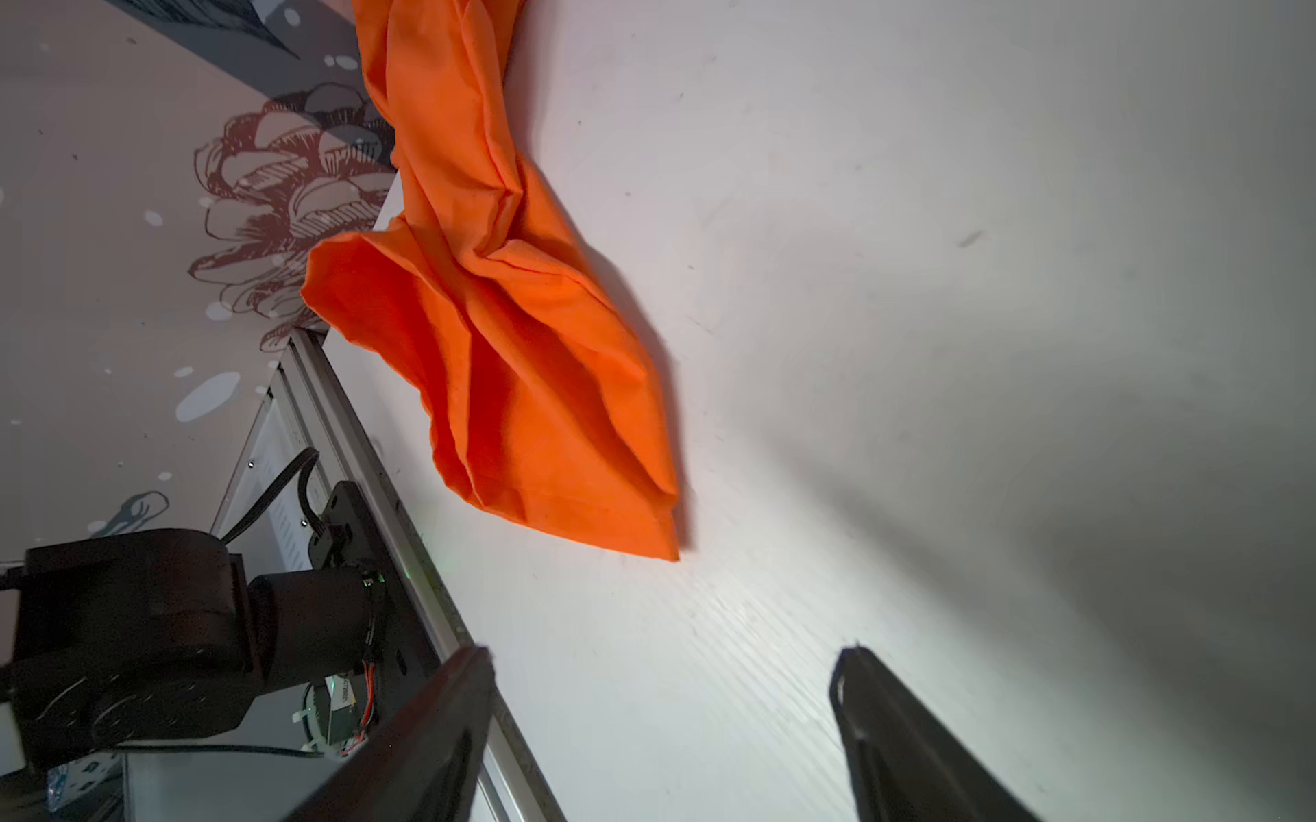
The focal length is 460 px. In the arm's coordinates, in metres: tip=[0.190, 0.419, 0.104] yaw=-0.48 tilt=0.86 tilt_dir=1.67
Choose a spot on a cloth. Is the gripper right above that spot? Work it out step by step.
Cloth: pixel (468, 292)
Spot straight below the gripper: (793, 605)
Gap right in the picture ≈ -0.155 m
Gap up in the picture ≈ 0.139 m
Picture right, in the arm's axes = (cos(yaw), sin(yaw)) = (cos(-0.48), sin(-0.48)) = (0.887, -0.462)
Picture up, in the arm's axes = (-sin(yaw), cos(yaw)) = (0.462, 0.887)
Move = gap right × picture right + gap up × picture up = -0.155 × (0.887, -0.462) + 0.139 × (0.462, 0.887) = (-0.073, 0.195) m
Goal = tip + move = (0.190, 0.419) + (-0.073, 0.195) = (0.117, 0.614) m
Length of the move = √((-0.073)² + 0.195²) = 0.208 m
Lined up (within 0.02 m)? 0.208 ≥ 0.02, so no
